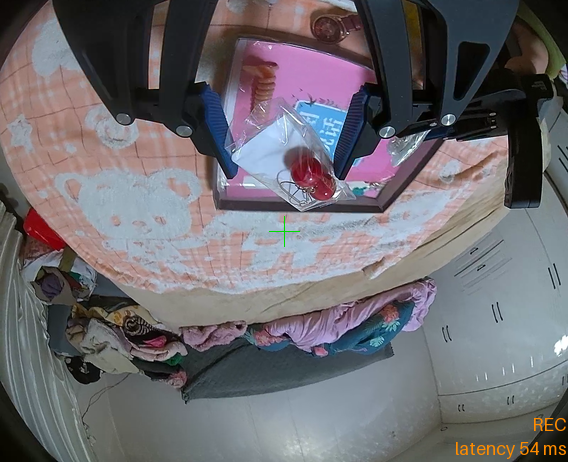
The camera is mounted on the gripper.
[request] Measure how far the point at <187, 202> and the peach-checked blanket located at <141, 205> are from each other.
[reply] approx. 0.080 metres
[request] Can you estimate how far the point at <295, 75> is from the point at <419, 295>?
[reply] approx. 1.693 metres
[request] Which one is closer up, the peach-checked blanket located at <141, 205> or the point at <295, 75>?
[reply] the point at <295, 75>
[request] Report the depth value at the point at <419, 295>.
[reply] approx. 1.375 metres
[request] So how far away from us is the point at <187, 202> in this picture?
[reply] approx. 0.317 metres
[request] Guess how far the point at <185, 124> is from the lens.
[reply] approx. 0.068 metres
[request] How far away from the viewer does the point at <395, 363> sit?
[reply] approx. 2.008 metres
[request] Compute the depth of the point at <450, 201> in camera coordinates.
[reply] approx. 0.484 metres
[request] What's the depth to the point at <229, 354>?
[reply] approx. 1.616 metres
